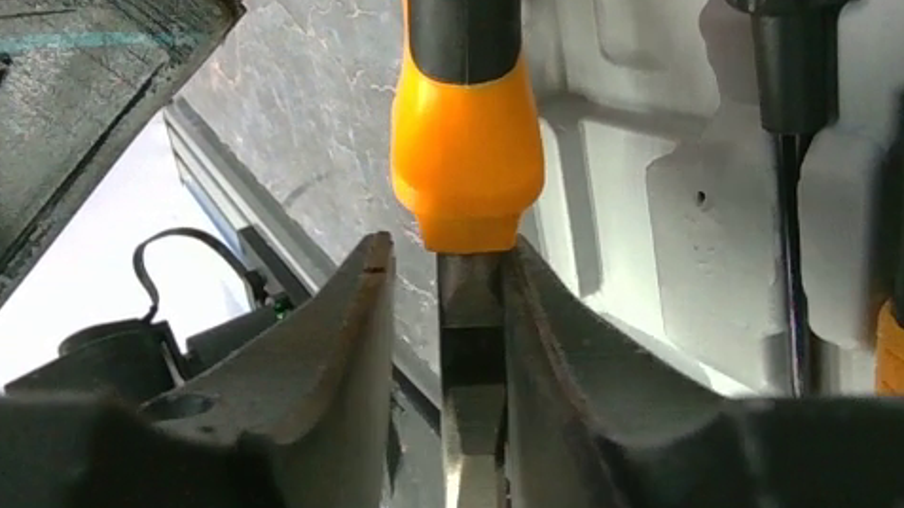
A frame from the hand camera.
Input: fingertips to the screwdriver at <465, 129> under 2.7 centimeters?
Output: no
